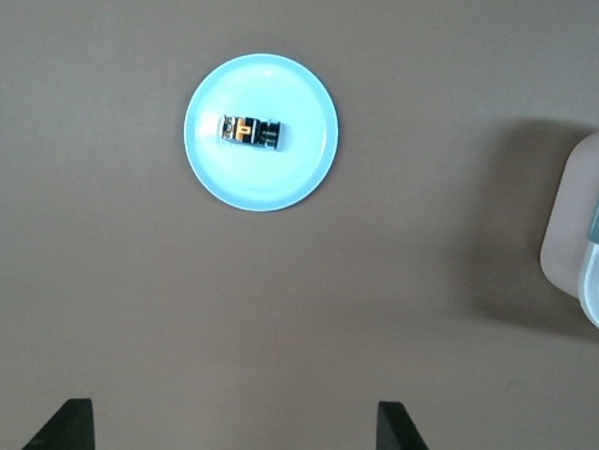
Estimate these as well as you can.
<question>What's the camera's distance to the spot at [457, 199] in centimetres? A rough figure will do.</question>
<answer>61 centimetres</answer>
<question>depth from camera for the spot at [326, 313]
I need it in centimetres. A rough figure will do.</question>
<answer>63 centimetres</answer>
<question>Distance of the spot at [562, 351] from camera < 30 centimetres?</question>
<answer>no</answer>
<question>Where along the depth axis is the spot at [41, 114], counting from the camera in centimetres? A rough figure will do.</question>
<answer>59 centimetres</answer>
